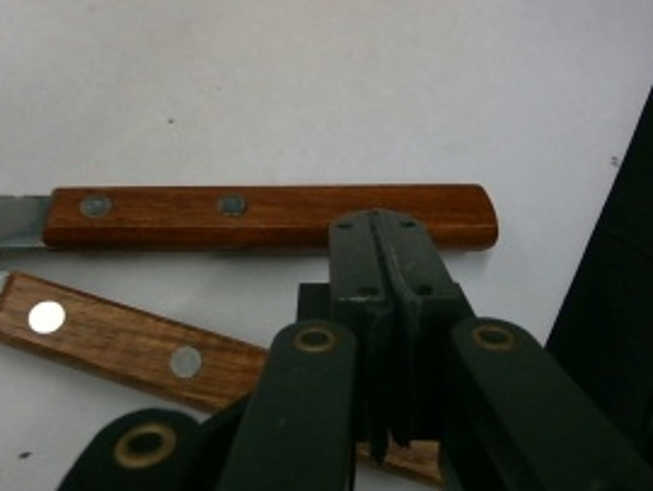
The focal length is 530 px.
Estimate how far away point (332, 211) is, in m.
0.116
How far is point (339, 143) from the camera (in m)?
0.137
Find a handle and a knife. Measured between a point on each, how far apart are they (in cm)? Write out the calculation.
Handle: pixel (134, 218), depth ≈ 10.7 cm
Knife: pixel (276, 216), depth ≈ 11.3 cm
Difference in the image plane ≈ 2.8 cm
Depth difference = 11.3 − 10.7 = 0.6 cm
Distance = √(difference in the image plane² + depth difference²) = √(2.8² + 0.6²) = 2.9 cm
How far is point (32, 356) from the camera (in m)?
0.106
